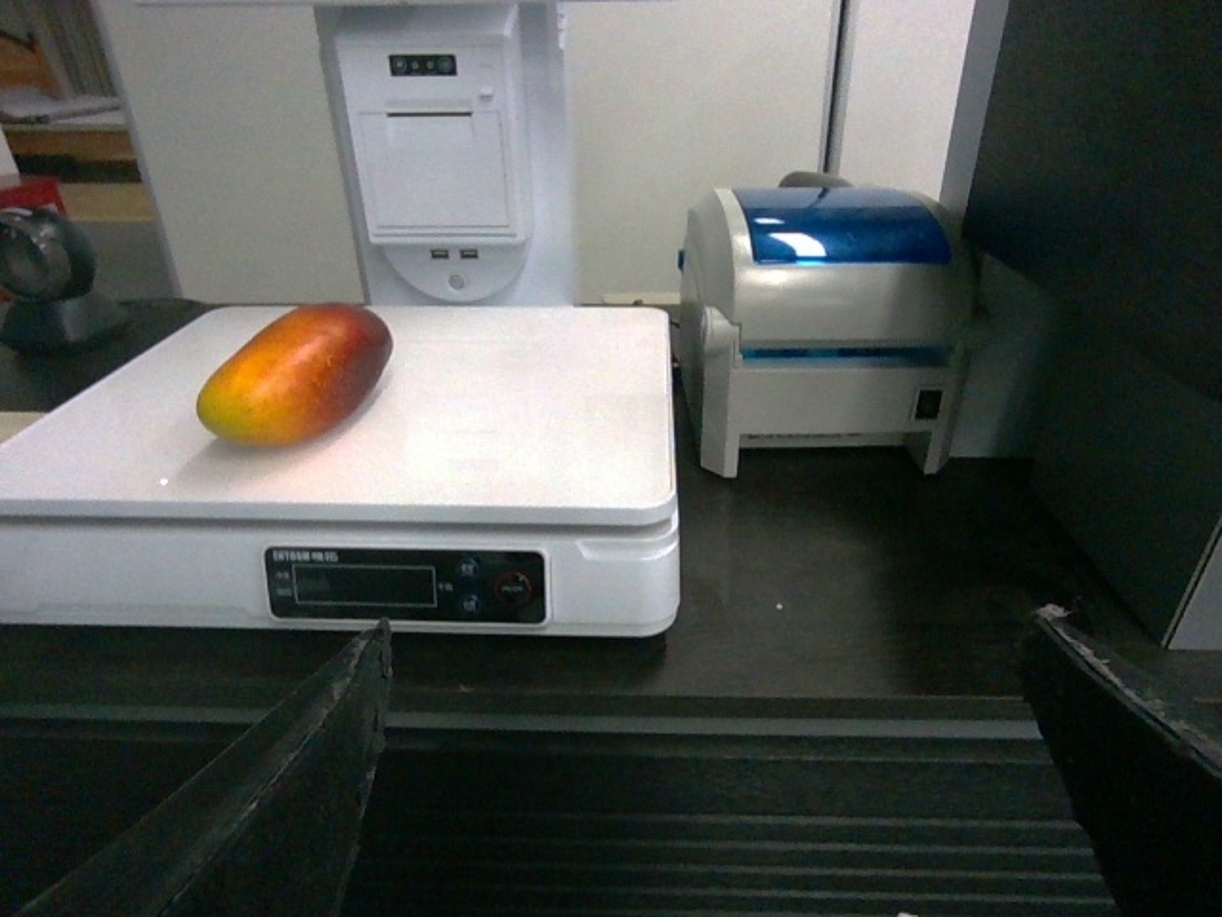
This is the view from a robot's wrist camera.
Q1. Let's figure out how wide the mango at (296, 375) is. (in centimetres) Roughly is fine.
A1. Around 6 cm, I'd say.

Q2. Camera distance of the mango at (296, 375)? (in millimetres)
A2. Looks like 372 mm.

